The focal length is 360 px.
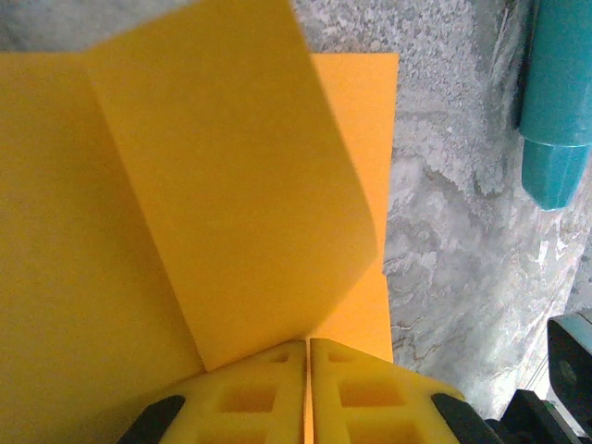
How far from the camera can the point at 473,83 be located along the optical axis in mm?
121

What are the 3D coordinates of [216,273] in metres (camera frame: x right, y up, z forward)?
(-0.015, -0.009, 0.067)

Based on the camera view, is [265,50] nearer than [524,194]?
Yes

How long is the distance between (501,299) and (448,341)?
0.252 feet

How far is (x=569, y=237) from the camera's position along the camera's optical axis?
342 millimetres

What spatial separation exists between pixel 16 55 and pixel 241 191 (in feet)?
0.117

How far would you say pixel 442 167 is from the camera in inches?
4.79

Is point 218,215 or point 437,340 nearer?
point 218,215

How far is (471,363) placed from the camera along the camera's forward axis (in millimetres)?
217

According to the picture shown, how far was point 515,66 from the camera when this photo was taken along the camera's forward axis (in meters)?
0.142

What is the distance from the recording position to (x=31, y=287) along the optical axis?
4.8 cm

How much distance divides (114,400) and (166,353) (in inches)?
0.42

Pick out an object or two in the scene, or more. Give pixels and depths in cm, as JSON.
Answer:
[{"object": "sheet", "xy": [231, 203], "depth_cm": 6.5}]

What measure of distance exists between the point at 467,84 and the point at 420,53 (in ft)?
0.107

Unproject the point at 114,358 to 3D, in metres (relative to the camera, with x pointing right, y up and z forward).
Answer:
(-0.030, -0.022, 0.059)

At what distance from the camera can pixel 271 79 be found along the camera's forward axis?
0.209ft

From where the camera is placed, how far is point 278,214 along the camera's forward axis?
7.3 centimetres

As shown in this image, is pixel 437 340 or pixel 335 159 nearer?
pixel 335 159
